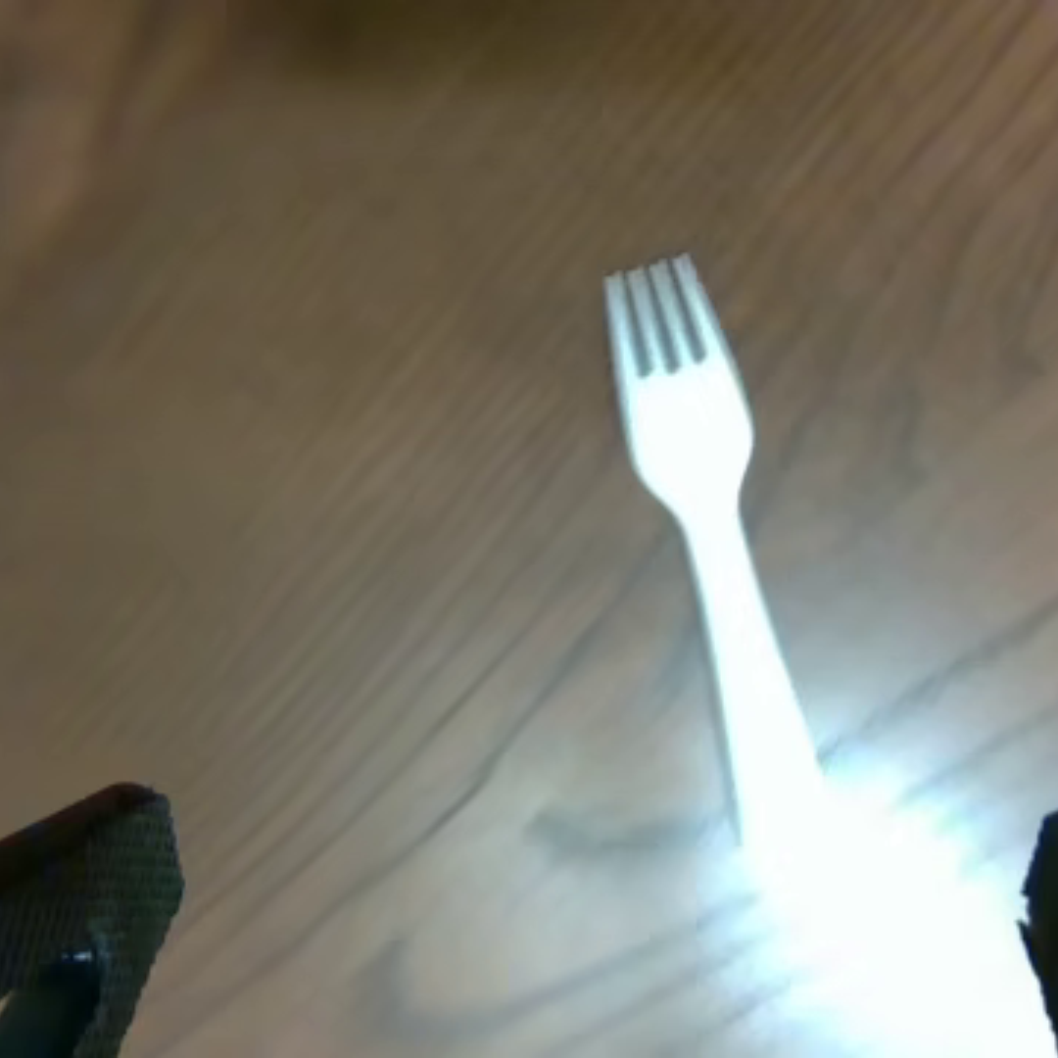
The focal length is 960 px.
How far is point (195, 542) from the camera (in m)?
0.23
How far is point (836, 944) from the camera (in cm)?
25.6
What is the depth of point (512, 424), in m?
0.22
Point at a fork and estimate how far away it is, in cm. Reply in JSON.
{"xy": [677, 377], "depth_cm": 21.3}
